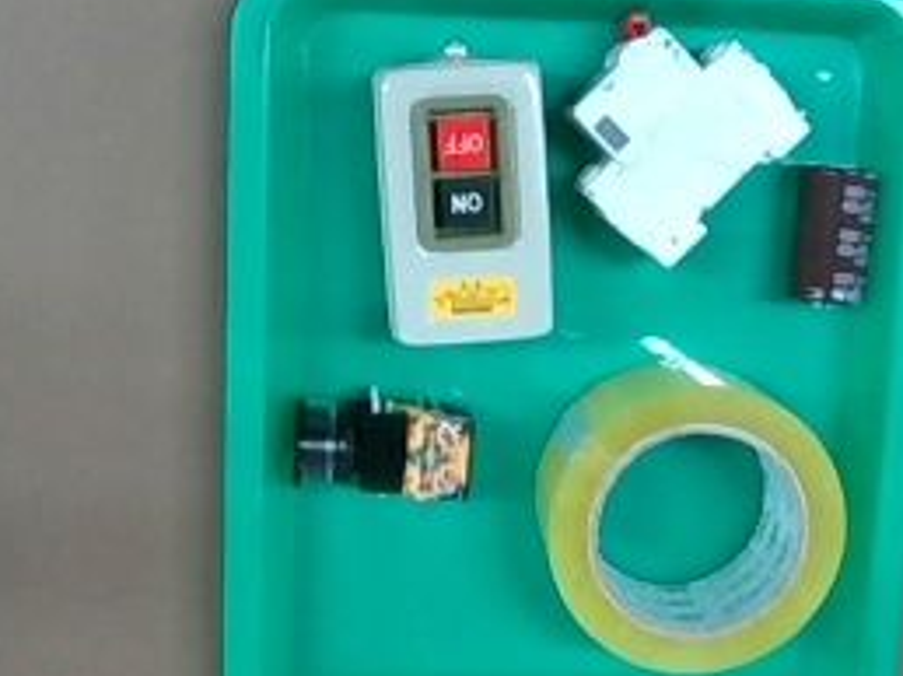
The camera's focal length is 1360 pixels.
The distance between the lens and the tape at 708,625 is 0.51 m.
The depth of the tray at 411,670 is 0.55 m.
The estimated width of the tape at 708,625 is 0.12 m.
